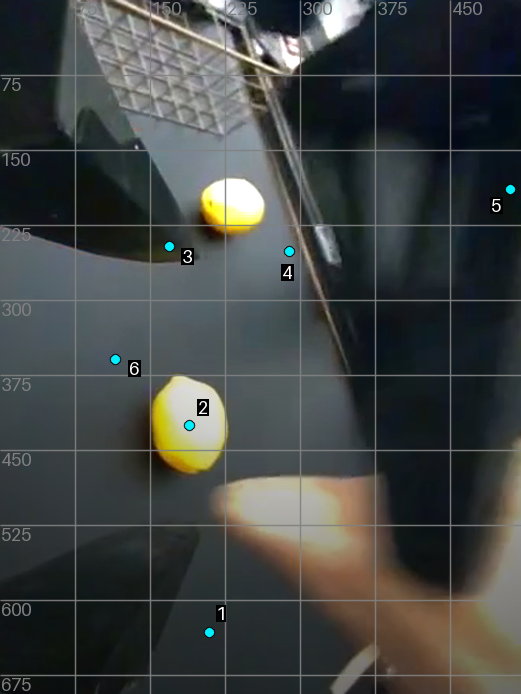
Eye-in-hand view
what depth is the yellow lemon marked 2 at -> 35.2 centimeters
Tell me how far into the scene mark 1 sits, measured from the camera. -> 35.7 centimeters
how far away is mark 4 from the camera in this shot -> 58.7 centimeters
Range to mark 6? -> 38.0 centimeters
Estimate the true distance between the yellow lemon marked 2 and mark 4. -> 30.0 centimeters
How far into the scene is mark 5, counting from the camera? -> 6.5 centimeters
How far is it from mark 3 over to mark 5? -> 5.6 centimeters
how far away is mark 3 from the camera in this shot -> 9.1 centimeters
